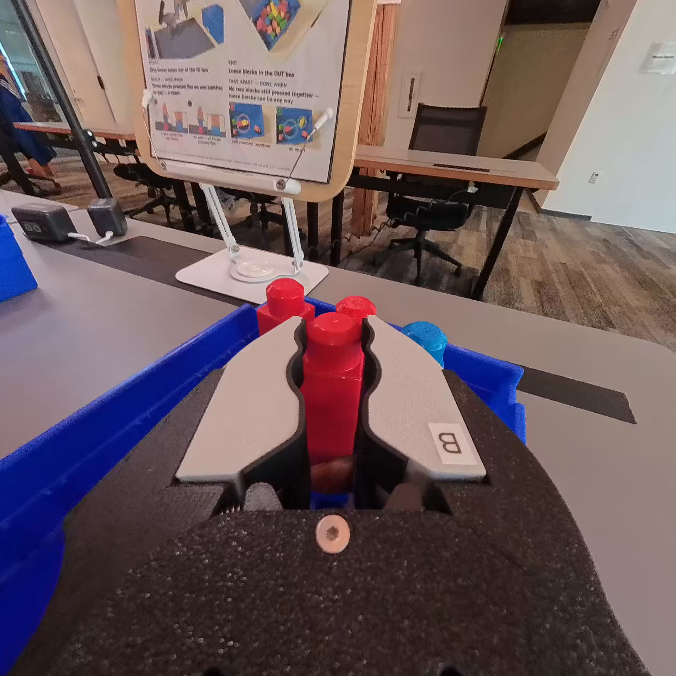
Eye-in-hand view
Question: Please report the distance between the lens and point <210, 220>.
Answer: 2.465 m

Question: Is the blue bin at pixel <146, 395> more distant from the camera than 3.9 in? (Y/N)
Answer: Y

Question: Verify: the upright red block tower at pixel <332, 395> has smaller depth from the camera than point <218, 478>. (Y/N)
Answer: N

